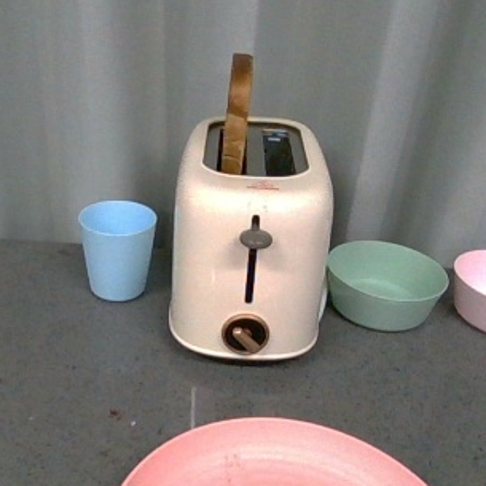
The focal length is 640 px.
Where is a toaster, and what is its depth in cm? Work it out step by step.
Position in the image: (250, 228)
Opposite edges: (174, 235), (329, 243)
Size in the image = sqrt((329 - 174)^2 + (243 - 235)^2) = 155 px
Actual size: about 12.6 cm
Depth = focal length * actual size / size in the image = 640 * 12.6 / 155 = 52.0 cm
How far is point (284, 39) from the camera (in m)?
0.641
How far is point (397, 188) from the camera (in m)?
0.707
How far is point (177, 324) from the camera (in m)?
0.572
